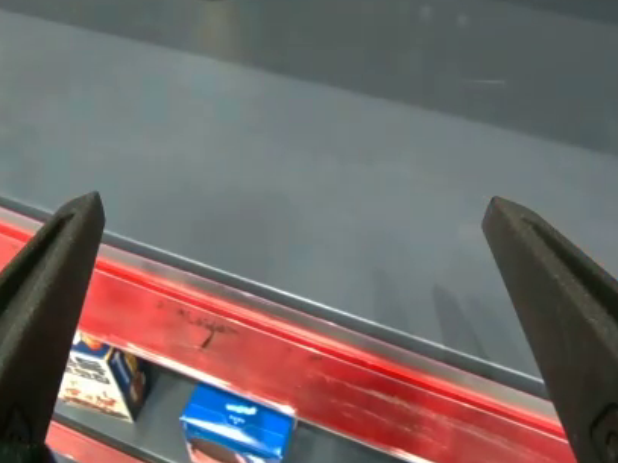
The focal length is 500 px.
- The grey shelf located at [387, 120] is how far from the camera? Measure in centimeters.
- 27.7 cm.
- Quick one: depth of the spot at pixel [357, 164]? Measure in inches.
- 10.0 in.
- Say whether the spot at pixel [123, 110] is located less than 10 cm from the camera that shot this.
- No.
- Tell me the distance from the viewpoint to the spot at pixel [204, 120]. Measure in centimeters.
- 25.8 cm.
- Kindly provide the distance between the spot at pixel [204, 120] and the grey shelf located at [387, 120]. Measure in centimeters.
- 10.1 cm.
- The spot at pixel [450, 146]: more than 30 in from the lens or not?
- No.
